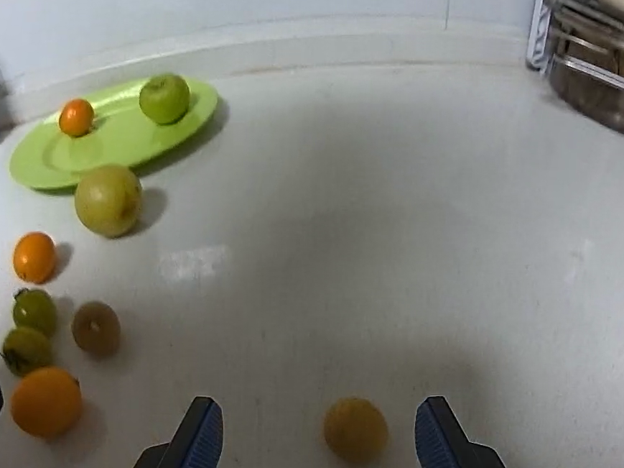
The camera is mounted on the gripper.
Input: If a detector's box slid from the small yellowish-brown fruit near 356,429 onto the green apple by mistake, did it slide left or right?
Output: left
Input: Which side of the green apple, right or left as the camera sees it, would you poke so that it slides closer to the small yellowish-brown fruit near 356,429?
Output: left
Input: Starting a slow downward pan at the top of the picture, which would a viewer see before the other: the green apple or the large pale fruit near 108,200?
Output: the green apple
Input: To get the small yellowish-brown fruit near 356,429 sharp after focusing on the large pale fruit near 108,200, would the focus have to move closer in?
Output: yes
